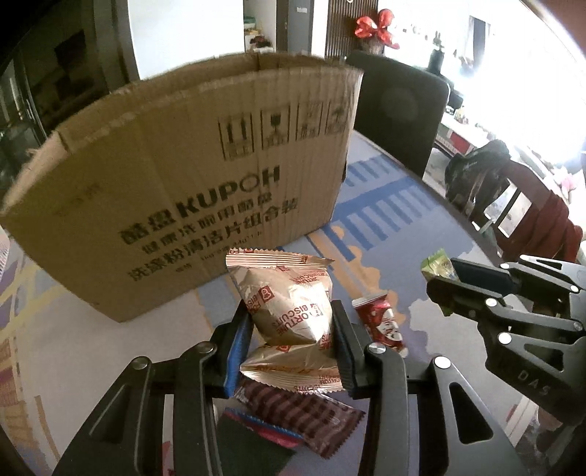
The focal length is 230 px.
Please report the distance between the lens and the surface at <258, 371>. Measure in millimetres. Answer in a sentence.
Seen from the camera, the surface at <258, 371> lies at a depth of 88 mm.
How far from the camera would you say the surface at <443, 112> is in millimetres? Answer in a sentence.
The camera depth at the surface at <443, 112> is 418 mm.
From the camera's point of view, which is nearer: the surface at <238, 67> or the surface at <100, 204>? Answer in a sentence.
Of the surface at <238, 67> and the surface at <100, 204>, the camera is closer to the surface at <100, 204>.
